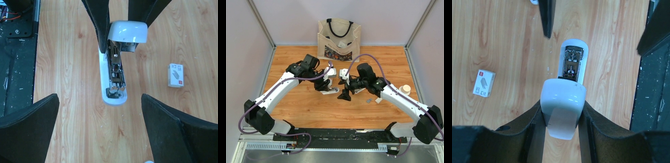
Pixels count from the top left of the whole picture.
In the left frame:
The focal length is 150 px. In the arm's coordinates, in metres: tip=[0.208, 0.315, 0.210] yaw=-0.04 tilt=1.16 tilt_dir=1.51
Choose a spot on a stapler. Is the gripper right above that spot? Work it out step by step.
Stapler: at (114, 78)
Where the gripper would land: (97, 112)
Offset right in the picture ≈ 0.021 m
Offset up in the picture ≈ 0.023 m
Picture right, in the arm's axes = (cos(yaw), sin(yaw)) = (cos(-0.04), sin(-0.04)) = (0.999, -0.040)
Picture up, in the arm's axes = (-sin(yaw), cos(yaw)) = (0.040, 0.999)
Move = offset right * picture right + offset up * picture up = 0.021 * (0.999, -0.040) + 0.023 * (0.040, 0.999) = (0.022, 0.022) m
Target = tip + move = (0.208, 0.315) + (0.022, 0.022) = (0.230, 0.337) m
Distance to move = sqrt(0.022^2 + 0.022^2) = 0.031 m
Lined up (within 0.02 m)? 0.031 >= 0.02, so no
